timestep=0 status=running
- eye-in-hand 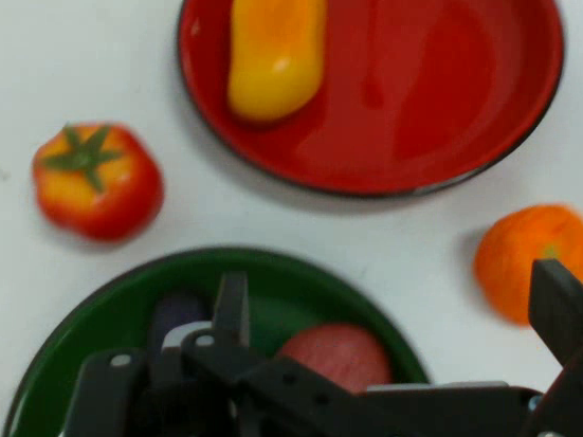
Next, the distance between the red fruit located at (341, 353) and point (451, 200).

0.136 m.

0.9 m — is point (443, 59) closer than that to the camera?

Yes.

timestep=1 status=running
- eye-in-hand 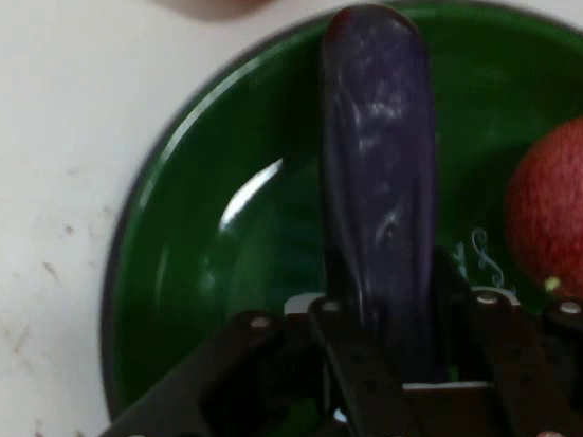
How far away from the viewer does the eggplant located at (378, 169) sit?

0.180 m.

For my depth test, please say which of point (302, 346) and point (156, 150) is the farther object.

Point (156, 150).

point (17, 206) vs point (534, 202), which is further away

Point (17, 206).

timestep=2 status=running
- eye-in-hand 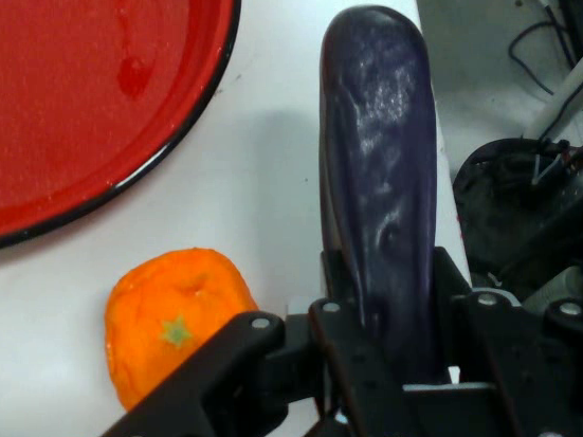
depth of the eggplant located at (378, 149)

0.180 m.

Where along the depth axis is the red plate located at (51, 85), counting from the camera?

0.281 m.

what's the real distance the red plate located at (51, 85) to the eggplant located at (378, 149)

0.169 m.

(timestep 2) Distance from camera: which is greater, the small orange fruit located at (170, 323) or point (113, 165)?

Point (113, 165).

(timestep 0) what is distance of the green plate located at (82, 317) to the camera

0.339 m.

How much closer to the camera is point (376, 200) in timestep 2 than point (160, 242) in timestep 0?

0.208 m.

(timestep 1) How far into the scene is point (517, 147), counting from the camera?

0.244 m.

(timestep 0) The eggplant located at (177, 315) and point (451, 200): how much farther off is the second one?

0.058 m.

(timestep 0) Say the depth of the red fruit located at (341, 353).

0.298 m.

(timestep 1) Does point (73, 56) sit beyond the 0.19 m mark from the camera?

Yes.

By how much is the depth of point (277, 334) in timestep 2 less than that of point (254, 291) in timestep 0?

0.211 m.

